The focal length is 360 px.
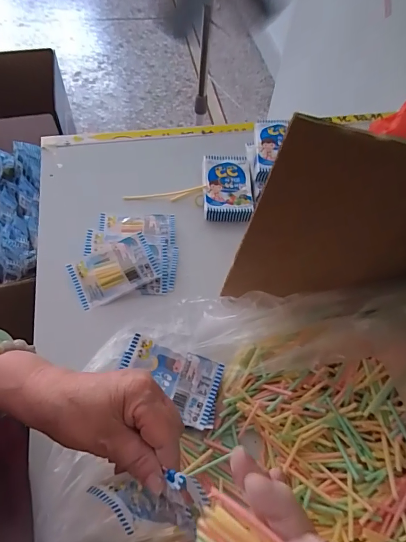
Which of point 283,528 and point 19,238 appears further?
point 19,238

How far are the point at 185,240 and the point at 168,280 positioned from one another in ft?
0.348

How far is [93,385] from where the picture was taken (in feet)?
0.867

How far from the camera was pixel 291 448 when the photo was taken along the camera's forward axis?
0.363 m

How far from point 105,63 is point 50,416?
1.985 meters

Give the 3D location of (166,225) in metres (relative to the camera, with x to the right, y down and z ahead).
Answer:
(-0.051, -0.063, 0.510)

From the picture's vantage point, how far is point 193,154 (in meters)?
0.602

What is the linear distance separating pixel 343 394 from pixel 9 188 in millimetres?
620

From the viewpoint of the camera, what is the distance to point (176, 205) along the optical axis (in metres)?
0.542

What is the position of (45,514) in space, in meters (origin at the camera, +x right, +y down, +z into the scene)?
(-0.135, 0.208, 0.310)

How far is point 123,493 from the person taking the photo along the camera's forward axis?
294 millimetres

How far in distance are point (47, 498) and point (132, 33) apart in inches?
89.34

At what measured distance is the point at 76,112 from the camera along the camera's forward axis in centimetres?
171.5

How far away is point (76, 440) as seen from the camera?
257mm

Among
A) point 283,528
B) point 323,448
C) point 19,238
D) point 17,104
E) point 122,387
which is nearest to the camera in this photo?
point 283,528

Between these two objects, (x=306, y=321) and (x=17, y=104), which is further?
(x=17, y=104)

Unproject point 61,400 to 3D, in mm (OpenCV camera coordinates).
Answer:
(-101, 92, 258)

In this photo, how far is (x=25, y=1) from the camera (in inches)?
86.82

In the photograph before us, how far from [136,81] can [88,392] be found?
191.1 centimetres

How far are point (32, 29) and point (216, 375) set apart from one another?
236.7cm

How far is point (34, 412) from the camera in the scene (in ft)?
0.852

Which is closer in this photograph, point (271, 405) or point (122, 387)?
point (122, 387)

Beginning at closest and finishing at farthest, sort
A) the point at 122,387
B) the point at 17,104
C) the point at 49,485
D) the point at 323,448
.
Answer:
1. the point at 122,387
2. the point at 49,485
3. the point at 323,448
4. the point at 17,104
